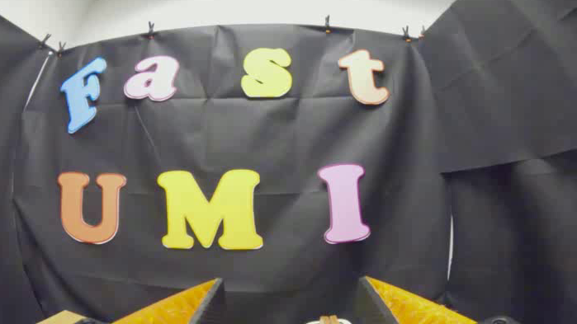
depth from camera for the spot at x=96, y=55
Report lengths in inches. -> 36.1 in
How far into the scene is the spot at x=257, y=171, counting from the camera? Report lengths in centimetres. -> 89.6 cm
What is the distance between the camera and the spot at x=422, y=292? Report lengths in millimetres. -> 762 mm
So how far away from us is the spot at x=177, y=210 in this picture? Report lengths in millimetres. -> 827 mm
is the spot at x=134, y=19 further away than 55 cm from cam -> yes
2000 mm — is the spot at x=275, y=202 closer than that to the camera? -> yes
